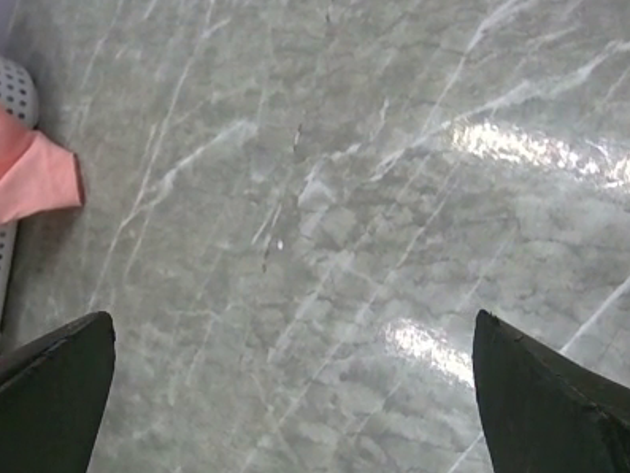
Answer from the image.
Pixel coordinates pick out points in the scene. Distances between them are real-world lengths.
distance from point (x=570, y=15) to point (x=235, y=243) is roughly 204 mm
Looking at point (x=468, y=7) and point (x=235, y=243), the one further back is point (x=235, y=243).
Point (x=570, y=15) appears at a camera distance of 223 mm.
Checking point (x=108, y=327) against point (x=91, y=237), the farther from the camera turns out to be point (x=91, y=237).
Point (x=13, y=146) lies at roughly 524 mm from the camera.
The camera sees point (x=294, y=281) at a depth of 313 mm.
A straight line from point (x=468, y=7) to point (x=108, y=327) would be 193 mm long.
